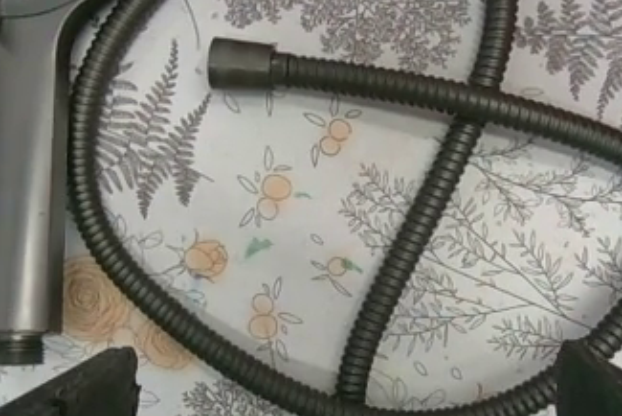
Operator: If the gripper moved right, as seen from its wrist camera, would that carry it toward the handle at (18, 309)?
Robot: no
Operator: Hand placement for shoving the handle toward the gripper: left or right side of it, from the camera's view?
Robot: left
